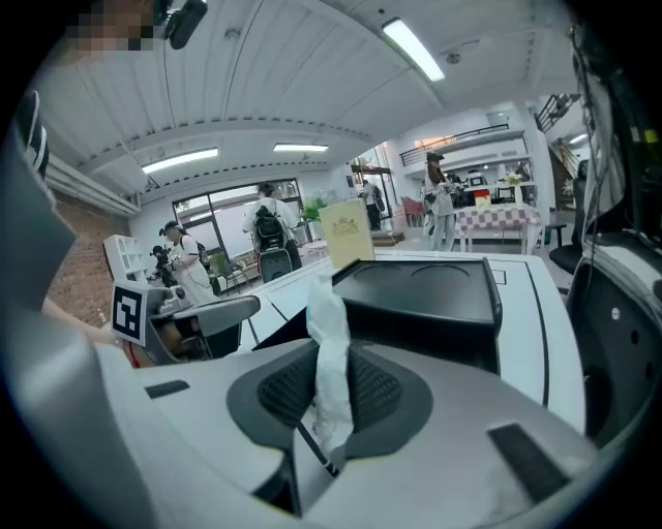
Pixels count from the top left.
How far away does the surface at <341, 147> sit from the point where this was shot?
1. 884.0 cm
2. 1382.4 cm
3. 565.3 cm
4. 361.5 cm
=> 4
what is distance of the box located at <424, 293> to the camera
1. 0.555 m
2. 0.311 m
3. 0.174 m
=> 3
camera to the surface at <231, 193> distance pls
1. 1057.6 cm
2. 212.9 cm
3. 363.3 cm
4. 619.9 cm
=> 3
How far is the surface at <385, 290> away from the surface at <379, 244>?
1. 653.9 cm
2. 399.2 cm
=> 2
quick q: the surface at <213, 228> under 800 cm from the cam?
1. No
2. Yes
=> 2
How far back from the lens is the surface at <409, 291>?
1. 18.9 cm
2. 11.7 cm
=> 1
